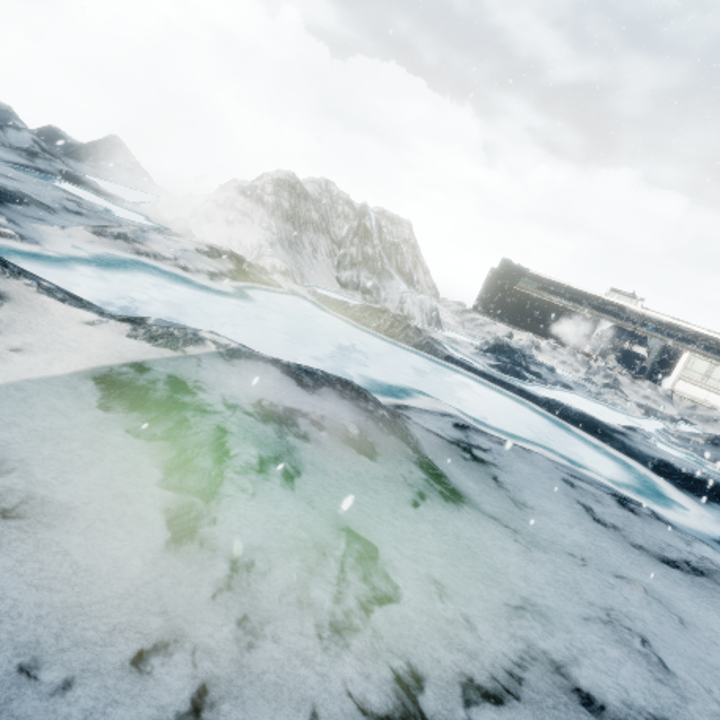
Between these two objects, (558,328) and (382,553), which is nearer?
(382,553)

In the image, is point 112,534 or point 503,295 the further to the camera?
point 503,295

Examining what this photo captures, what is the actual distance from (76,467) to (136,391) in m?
1.47

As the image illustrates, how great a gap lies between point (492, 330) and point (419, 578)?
3181cm

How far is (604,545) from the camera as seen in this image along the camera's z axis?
7844mm

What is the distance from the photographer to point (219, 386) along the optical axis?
6.17m

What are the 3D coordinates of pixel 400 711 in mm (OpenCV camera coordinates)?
(241, 2230, 3319)

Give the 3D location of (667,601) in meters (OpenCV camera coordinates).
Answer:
(3.82, 3.03, 6.94)

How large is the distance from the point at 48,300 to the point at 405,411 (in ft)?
22.4

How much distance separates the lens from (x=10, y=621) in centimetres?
278

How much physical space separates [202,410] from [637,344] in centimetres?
4593

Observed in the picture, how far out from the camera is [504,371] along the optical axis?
2174 centimetres

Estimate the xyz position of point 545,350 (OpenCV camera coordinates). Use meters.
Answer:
(12.06, -0.68, 34.92)

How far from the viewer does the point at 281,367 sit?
24.6 feet

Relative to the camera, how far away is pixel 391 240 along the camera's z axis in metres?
34.7

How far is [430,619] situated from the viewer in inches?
167

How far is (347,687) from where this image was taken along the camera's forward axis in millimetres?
3244

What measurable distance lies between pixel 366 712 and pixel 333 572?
3.60 ft

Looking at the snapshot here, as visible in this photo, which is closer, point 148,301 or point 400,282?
point 148,301

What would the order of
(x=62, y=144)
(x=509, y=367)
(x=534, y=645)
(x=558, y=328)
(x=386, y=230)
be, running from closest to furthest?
(x=534, y=645), (x=509, y=367), (x=386, y=230), (x=558, y=328), (x=62, y=144)

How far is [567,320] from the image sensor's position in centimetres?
3881

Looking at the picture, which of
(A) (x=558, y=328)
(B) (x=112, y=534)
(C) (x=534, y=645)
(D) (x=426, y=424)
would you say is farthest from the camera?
(A) (x=558, y=328)

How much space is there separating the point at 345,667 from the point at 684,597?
19.6 feet
